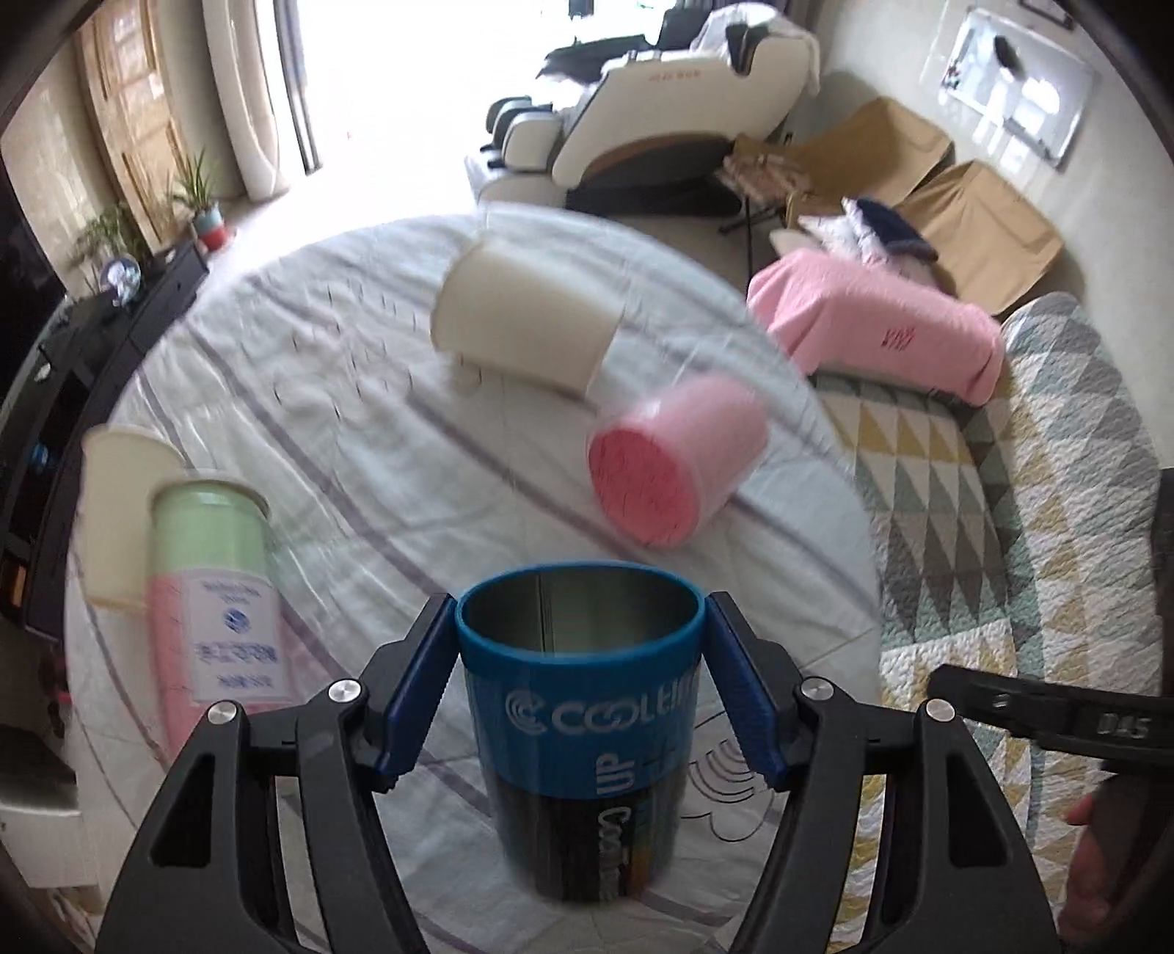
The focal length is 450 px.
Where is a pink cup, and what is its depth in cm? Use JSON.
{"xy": [676, 470], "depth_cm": 17.0}
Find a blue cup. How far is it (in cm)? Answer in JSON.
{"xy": [580, 705], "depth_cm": 8.3}
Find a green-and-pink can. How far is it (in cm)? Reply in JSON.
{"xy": [213, 588], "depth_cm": 12.8}
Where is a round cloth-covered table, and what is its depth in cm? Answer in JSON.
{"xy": [309, 382], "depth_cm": 24.1}
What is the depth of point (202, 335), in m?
0.26
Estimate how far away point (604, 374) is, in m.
0.26
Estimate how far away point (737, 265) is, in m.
1.52
